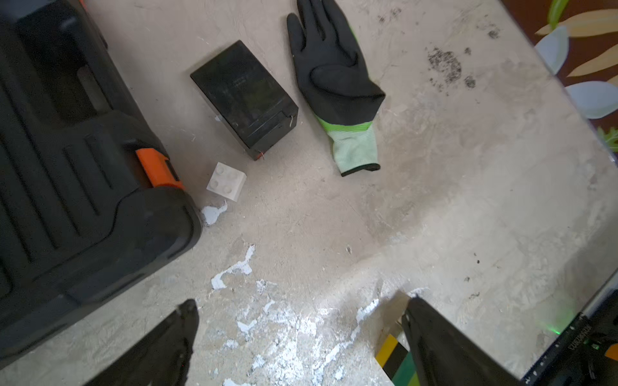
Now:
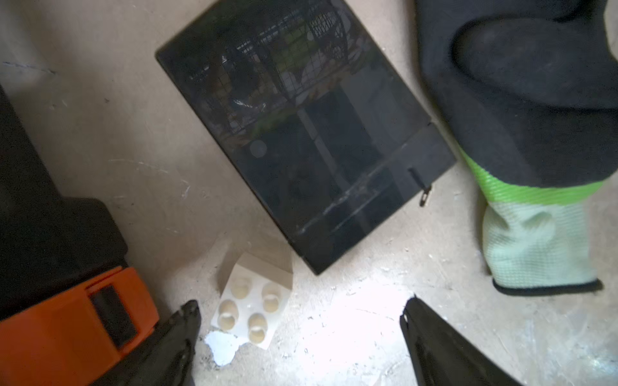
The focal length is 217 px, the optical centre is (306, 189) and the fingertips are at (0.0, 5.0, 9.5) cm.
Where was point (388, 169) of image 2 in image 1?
[273, 110]
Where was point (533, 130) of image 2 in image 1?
[341, 104]
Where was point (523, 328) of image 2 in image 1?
[361, 199]
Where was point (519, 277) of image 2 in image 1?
[347, 166]
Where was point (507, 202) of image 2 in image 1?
[333, 131]
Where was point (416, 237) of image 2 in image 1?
[305, 157]
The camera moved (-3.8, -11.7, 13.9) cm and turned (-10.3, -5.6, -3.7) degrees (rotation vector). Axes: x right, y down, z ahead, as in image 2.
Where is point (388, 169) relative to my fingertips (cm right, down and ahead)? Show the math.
In image 1: (273, 110)
Lens distortion: small, but non-square pixels can throw off triangulation
Depth ≈ 8.4 cm
Right of the camera = (x - centre x) · depth / focal length = (388 - 306) · 8.4 / 217 = 3.2 cm
Down from the camera = (y - centre y) · depth / focal length = (169 - 189) · 8.4 / 217 = -0.8 cm
From the fingertips = (right, down, depth) - fingertips = (3.2, -0.8, 8.4) - (0.0, 5.0, 9.5) = (3.2, -5.8, -1.1) cm
Would closing now pinch that exact spot? no
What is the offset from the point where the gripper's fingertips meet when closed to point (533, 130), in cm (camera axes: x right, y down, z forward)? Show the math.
In image 1: (341, 104)
Lens distortion: small
Corrected for the turn = (341, 104) rotated by (10.3, 5.6, 3.7) degrees = (375, 56)
Disparity in x = 375 - 533 = -158 px
Pixels from centre = 375 - 306 = 69 px
Depth = (focal length · move right - pixels from centre · move ahead) / disparity = (217 · (-3.8) - 69 · 13.9) / (-158) = (-824.6 - 959.1) / (-158) = -1783.7 / (-158) = 11.3 cm
Right of the camera ≈ 11.9 cm
Down from the camera ≈ -2.9 cm
From the fingertips = (right, down, depth) - fingertips = (11.9, -2.9, 11.3) - (0.0, 5.0, 9.5) = (11.9, -7.9, 1.8) cm
Would closing now pinch that exact spot? no
